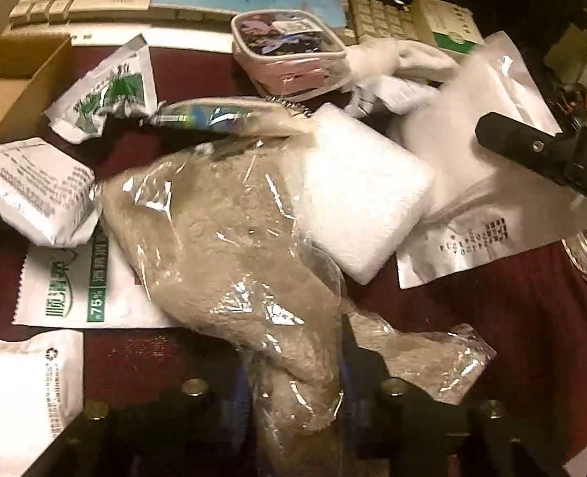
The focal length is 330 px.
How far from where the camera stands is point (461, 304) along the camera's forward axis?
0.173 m

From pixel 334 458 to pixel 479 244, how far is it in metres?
0.109

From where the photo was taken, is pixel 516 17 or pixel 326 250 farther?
pixel 516 17

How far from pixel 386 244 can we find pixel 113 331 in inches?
4.74

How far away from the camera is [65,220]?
0.332ft

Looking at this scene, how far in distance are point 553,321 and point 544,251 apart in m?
0.066

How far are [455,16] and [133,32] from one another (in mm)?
323

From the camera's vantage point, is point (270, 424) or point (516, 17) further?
point (516, 17)

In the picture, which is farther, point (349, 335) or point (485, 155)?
point (485, 155)

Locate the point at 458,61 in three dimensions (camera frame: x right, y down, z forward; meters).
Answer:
(0.161, -0.172, 0.257)

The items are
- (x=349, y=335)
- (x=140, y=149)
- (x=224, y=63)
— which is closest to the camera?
(x=349, y=335)

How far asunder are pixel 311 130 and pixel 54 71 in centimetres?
16.4

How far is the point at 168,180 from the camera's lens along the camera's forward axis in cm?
12.4

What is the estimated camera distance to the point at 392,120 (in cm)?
19.1

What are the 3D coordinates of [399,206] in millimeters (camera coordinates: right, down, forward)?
(46, -14, 137)

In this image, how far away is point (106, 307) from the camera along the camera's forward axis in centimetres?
11.8

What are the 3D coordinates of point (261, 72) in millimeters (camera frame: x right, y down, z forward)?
(-19, -96, 173)

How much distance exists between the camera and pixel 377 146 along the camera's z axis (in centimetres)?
14.7

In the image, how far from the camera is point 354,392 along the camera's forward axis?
7.8cm

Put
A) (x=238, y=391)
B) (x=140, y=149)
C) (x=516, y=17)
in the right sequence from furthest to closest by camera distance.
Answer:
(x=516, y=17) → (x=140, y=149) → (x=238, y=391)

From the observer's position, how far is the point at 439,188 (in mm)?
146

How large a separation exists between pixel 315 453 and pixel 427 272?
0.107 metres

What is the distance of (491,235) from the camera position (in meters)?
0.128
